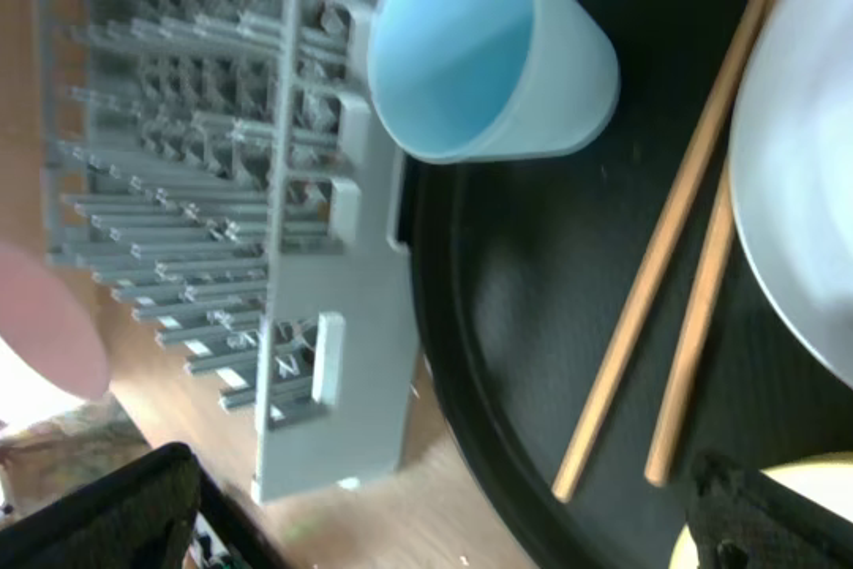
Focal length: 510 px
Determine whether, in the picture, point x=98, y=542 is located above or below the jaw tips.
Below.
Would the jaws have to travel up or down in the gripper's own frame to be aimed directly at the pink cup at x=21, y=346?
Down.
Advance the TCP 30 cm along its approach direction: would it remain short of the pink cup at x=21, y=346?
No.
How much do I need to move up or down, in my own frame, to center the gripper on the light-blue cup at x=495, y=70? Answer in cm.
6.3 cm up.
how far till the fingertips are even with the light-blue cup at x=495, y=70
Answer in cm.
16.0 cm.
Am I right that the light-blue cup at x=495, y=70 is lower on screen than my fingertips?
No.
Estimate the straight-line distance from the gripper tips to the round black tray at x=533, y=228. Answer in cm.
18.1 cm.
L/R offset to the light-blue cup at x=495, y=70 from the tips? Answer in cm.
2.2 cm right.
